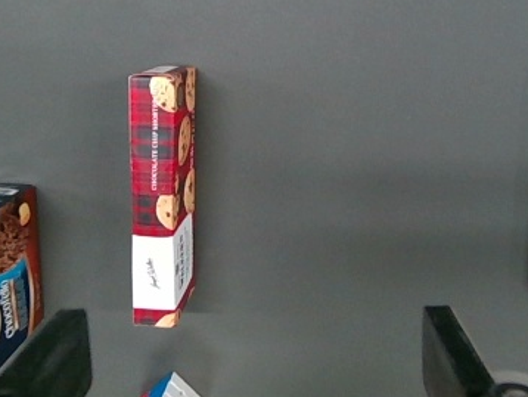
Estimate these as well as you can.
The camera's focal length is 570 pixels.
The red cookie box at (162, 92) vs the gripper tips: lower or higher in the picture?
higher

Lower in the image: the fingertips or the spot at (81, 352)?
the spot at (81, 352)

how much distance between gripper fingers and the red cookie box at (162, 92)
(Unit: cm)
35.1

